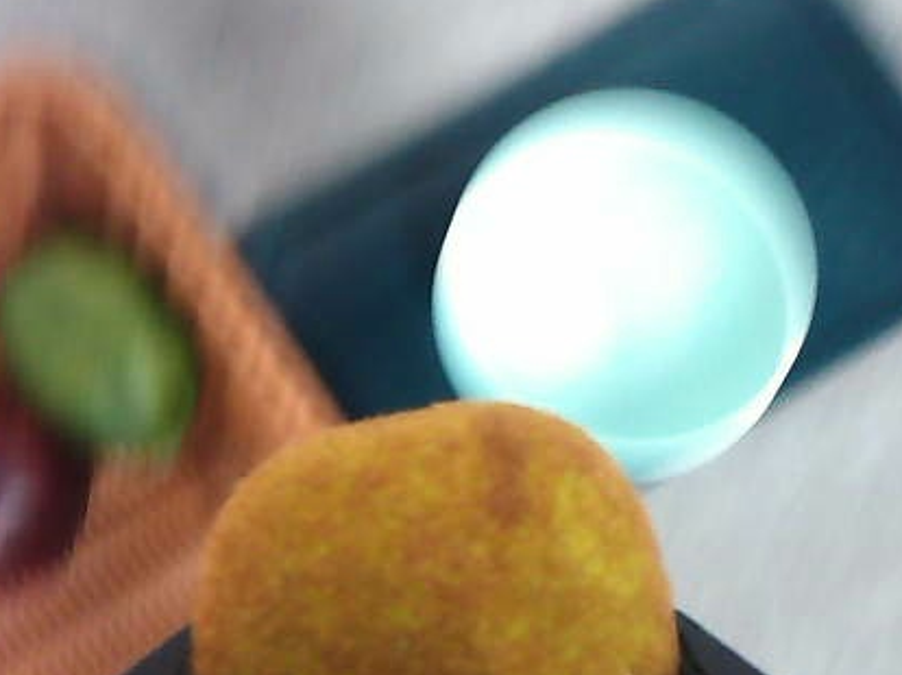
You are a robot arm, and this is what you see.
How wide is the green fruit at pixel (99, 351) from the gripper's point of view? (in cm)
Roughly 5.3 cm.
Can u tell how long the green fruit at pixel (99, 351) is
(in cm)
Around 7.6 cm long.
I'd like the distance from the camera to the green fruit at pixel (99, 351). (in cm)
Depth: 31.2 cm.
